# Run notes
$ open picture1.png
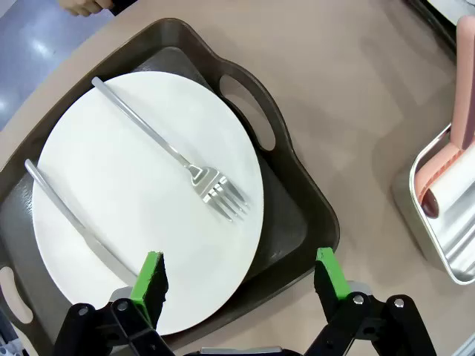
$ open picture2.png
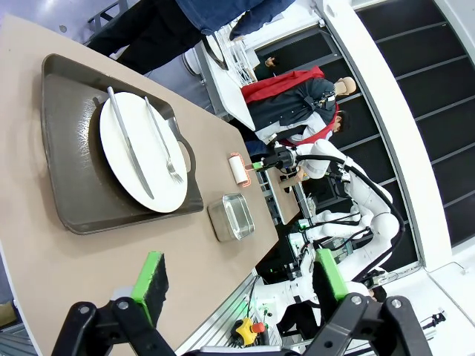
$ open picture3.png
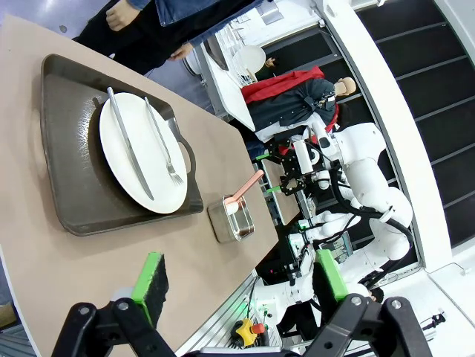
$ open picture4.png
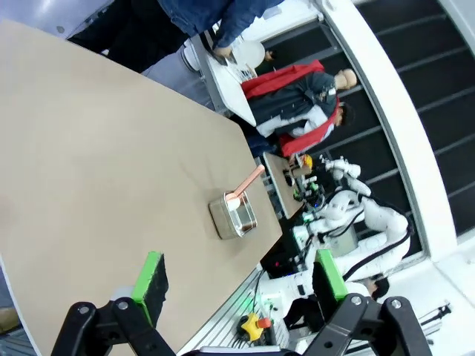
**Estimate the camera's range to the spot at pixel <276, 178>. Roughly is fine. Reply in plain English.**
About 87 inches.

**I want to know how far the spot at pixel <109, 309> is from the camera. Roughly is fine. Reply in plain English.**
Roughly 4 inches from the viewpoint.

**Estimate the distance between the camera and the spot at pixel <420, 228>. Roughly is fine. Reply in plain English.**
Looks like 155 inches.

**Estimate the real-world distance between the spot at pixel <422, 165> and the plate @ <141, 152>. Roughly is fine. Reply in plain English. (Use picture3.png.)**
Straight line: 186 inches.

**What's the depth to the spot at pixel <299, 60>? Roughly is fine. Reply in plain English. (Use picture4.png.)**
About 192 inches.

